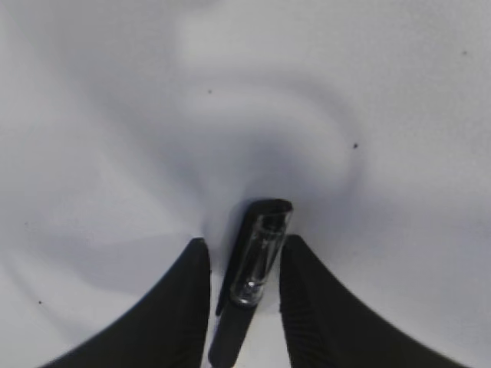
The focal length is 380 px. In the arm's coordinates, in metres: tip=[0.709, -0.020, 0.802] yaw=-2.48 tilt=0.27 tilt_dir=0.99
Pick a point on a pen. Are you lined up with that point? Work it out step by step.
Pen: at (260, 254)
Going straight down, the gripper lands at: (243, 248)
Gap right in the image ≈ 0.007 m
Gap up in the image ≈ 0.004 m
Image right, in the arm's axes = (cos(yaw), sin(yaw)) = (cos(-2.48), sin(-2.48)) = (-0.789, -0.614)
Image up, in the arm's axes = (-sin(yaw), cos(yaw)) = (0.614, -0.789)
Move = gap right × image right + gap up × image up = 0.007 × (-0.789, -0.614) + 0.004 × (0.614, -0.789) = (-0.003, -0.007) m
Target = tip + move = (0.709, -0.020) + (-0.003, -0.007) = (0.706, -0.027) m
Distance to move = √((-0.003)² + (-0.007)²) = 0.008 m
Lined up (within 0.02 m)? 0.008 < 0.02, so yes
